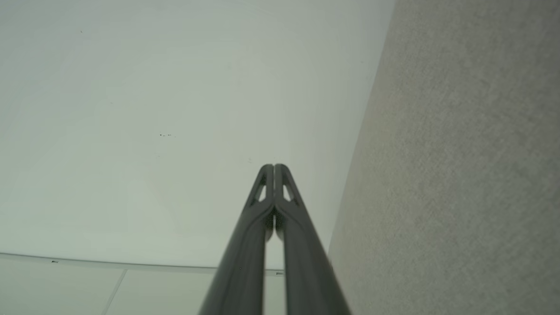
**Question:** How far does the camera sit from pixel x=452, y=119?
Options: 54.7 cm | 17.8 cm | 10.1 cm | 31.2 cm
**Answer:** 17.8 cm

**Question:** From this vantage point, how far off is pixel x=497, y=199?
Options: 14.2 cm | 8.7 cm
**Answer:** 14.2 cm

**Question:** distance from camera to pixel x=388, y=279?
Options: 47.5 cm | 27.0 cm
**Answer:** 27.0 cm

